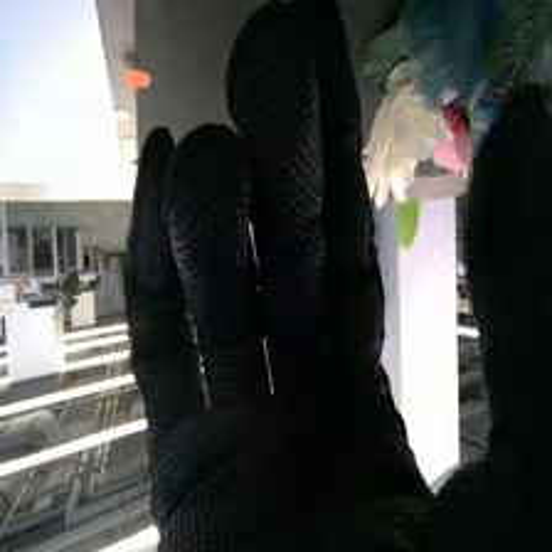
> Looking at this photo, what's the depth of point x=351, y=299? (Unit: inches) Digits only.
3.6
